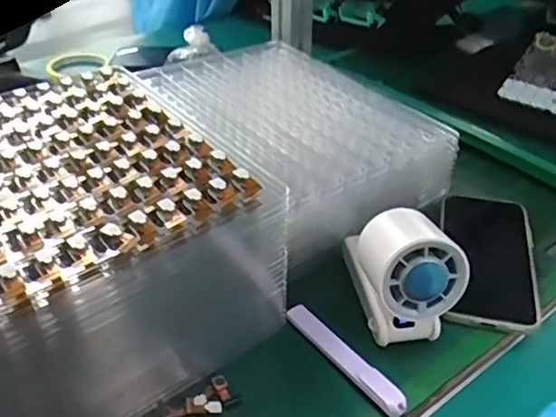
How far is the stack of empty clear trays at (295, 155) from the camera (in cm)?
59.3
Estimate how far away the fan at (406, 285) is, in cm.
41.2
